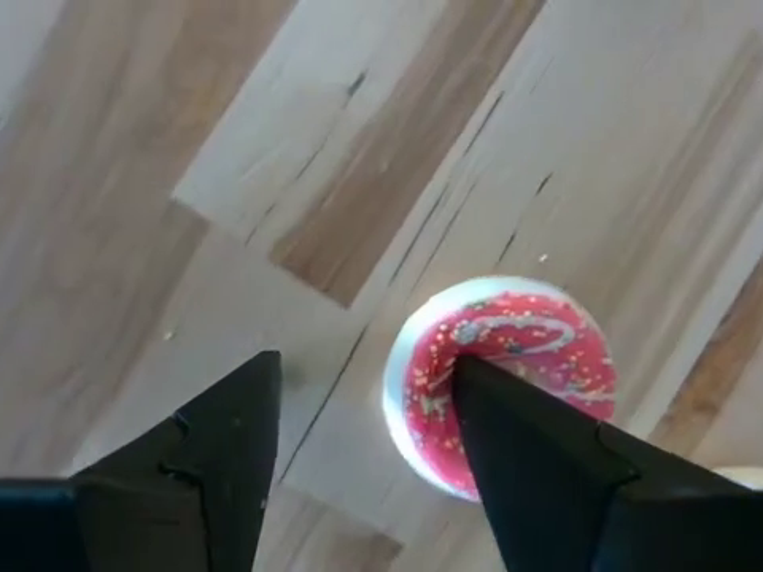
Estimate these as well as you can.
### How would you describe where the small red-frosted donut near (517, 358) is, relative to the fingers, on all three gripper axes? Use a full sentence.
The fingertips will meet the small red-frosted donut near (517, 358) after a gripper-frame move of 2.7 cm to the right, 0.7 cm up and 0.4 cm back.

